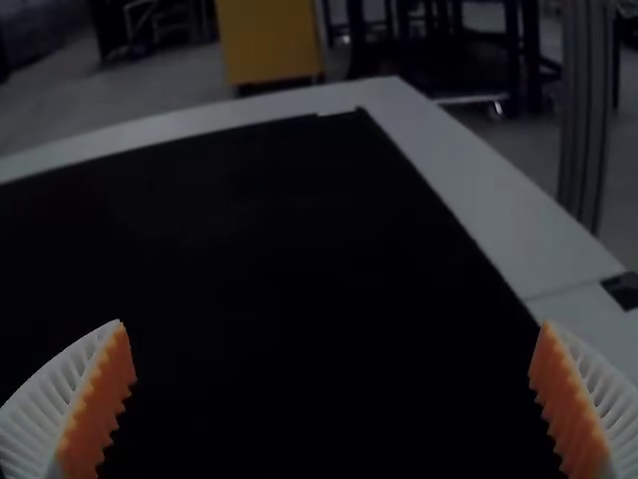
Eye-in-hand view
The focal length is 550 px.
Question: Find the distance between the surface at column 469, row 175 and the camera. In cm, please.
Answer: 64 centimetres from the camera.

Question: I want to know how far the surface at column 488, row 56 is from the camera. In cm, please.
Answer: It's 364 centimetres away.

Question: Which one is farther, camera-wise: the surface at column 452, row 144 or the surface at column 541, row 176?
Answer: That's the surface at column 541, row 176.

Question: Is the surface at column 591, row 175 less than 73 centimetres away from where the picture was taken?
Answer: No

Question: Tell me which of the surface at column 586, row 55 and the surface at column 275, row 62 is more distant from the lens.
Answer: My answer is the surface at column 275, row 62.

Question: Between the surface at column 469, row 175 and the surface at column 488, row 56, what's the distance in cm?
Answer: That's roughly 344 centimetres.

